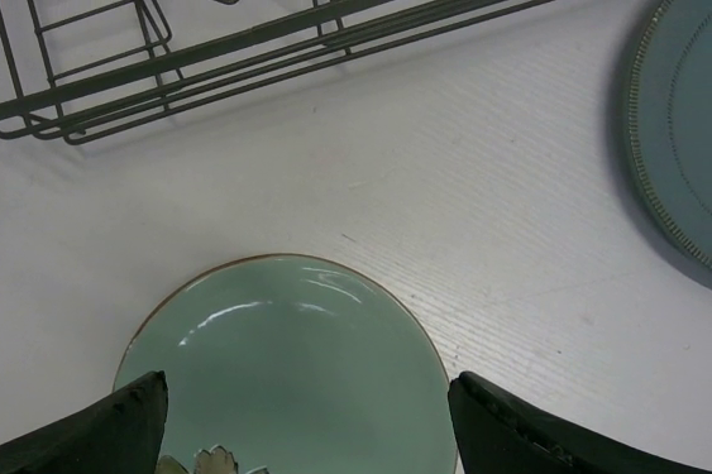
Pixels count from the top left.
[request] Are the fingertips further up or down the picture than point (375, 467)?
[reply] Up
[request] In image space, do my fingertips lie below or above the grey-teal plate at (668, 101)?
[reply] Below
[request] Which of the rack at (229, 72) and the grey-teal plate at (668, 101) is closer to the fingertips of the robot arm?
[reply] The rack
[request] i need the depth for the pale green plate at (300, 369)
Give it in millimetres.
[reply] 295 millimetres
